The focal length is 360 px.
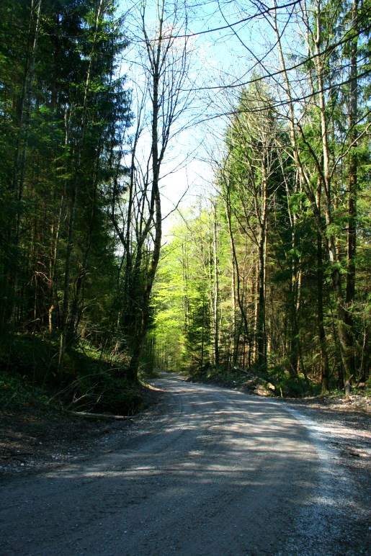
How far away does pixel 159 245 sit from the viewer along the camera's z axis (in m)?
13.1

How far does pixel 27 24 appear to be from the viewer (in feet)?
34.1

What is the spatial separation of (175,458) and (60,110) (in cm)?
1403

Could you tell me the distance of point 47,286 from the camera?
13.4 m

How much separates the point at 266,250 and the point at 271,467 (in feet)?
62.5

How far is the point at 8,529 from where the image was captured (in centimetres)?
298

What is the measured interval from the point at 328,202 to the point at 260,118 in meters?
6.55

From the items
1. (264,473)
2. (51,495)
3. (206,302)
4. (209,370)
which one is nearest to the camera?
(51,495)

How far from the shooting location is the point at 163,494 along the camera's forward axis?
12.6ft

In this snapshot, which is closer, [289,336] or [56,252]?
[56,252]

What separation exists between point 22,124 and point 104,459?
8721 mm

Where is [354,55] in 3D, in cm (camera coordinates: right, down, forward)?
(549, -726, 1163)

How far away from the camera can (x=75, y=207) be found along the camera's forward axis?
10453 mm

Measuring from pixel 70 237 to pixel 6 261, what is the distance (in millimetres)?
2907

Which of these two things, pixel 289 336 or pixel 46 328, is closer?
pixel 46 328

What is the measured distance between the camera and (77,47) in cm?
1285

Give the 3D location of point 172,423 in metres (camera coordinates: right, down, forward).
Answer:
(-0.29, 3.26, 7.98)

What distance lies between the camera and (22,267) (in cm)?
898

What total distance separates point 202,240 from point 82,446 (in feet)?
81.6

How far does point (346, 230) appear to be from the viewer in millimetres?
12297

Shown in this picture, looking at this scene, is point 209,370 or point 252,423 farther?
point 209,370

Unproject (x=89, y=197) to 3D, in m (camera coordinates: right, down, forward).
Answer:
(-3.57, -3.00, 13.34)

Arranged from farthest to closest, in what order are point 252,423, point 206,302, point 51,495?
point 206,302
point 252,423
point 51,495
